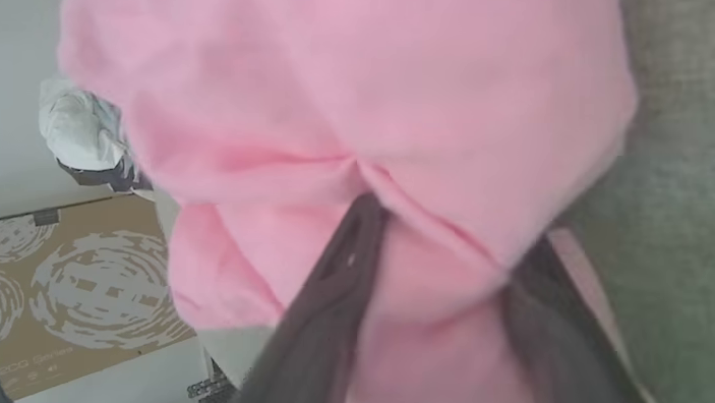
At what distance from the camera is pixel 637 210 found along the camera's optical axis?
0.301 ft

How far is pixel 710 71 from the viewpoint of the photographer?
7.5cm

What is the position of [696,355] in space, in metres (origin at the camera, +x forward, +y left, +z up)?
(0.090, -0.064, -0.029)

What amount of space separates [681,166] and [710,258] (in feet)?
0.057

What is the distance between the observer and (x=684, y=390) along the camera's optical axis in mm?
93

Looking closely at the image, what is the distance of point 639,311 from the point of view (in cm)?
9.7

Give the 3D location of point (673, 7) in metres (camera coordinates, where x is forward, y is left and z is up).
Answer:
(0.077, -0.054, 0.033)

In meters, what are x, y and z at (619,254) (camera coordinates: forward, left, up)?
(0.098, -0.053, -0.011)

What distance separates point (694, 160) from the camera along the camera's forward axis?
81 mm

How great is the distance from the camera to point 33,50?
6.190 ft

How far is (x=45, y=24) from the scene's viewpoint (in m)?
1.873

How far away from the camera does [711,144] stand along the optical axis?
3.06 inches

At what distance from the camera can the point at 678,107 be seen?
81 mm
